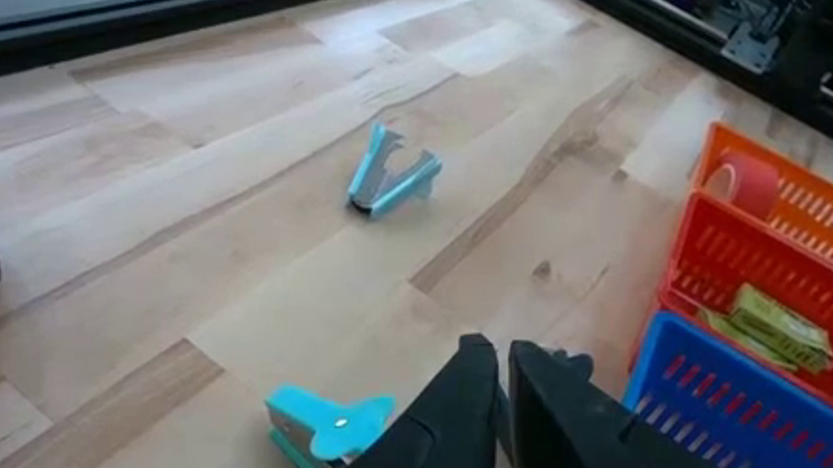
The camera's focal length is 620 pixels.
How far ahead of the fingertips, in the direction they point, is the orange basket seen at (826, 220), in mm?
Approximately 343 mm.
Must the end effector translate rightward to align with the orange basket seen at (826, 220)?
Yes.
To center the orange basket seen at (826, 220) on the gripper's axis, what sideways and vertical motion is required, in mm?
270 mm to the right, 73 mm down.
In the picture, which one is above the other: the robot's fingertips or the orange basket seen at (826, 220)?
The orange basket seen at (826, 220).
